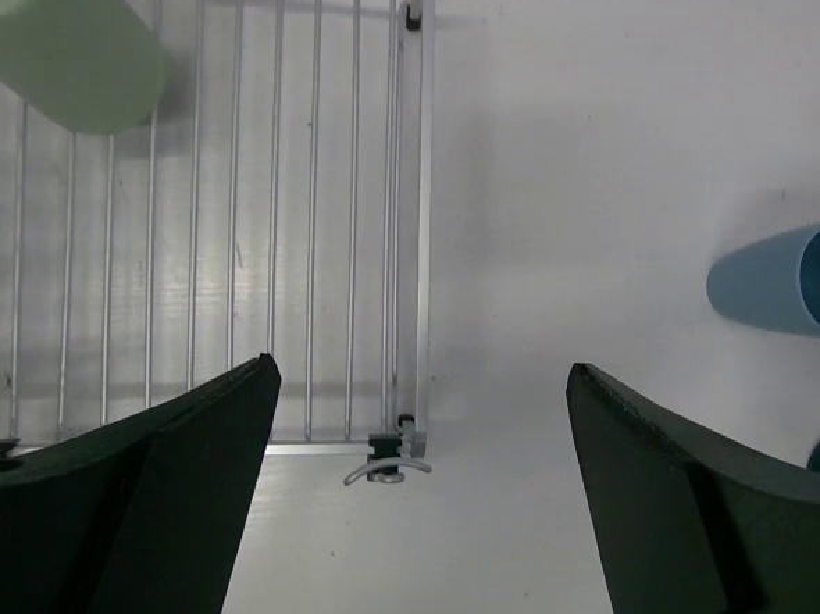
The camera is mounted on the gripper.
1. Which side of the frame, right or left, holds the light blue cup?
Right.
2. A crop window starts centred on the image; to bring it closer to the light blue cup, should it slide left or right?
Right.
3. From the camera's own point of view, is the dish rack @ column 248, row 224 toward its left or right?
Left.
